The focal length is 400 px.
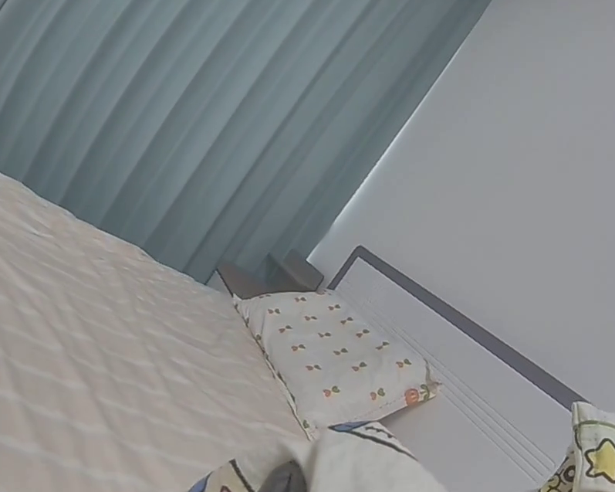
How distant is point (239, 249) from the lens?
1.810 meters

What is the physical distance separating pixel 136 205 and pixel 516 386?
4.789 feet

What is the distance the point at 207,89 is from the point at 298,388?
116.7 cm

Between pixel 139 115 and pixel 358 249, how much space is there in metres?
1.020

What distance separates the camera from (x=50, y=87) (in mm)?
1255

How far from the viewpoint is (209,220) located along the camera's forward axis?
1.691 metres

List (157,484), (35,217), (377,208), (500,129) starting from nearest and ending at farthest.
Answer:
(157,484)
(35,217)
(500,129)
(377,208)

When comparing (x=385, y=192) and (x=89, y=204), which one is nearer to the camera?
(x=89, y=204)

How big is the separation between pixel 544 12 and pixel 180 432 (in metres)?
2.094

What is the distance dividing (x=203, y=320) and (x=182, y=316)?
0.083 metres

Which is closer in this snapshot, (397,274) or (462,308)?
(462,308)

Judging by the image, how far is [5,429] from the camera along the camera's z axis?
14.95 inches

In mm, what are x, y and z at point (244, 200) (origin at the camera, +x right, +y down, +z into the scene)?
(-277, -200, 1733)

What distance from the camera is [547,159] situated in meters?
1.180

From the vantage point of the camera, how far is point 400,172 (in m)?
1.733

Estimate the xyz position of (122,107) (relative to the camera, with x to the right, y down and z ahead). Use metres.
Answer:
(-0.699, -0.526, 1.391)

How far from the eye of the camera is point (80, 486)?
0.389 meters

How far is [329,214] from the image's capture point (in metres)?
1.921

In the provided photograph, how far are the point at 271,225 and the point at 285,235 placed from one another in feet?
0.289

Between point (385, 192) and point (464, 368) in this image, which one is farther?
point (385, 192)

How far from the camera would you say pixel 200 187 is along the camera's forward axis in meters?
1.625

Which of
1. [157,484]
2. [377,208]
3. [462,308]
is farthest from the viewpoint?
[377,208]

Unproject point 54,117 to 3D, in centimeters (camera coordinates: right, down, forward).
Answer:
(-93.6, -48.0, 129.8)
